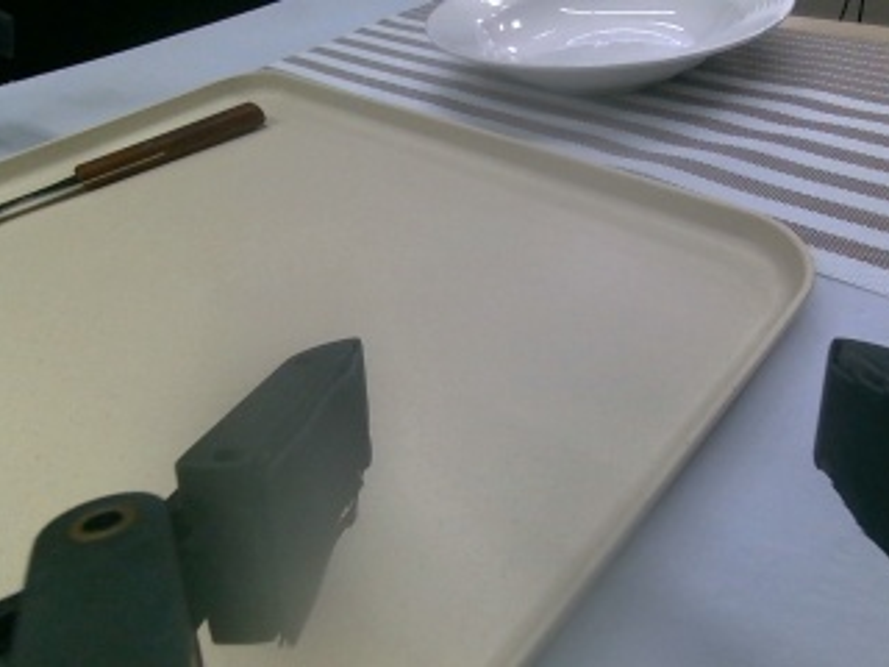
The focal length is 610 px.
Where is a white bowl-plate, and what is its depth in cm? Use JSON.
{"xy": [570, 45], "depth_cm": 38.5}
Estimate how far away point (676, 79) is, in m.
0.341
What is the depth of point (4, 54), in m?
0.347
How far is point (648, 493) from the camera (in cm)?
13.9
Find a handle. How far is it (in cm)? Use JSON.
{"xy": [229, 123], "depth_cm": 33.1}
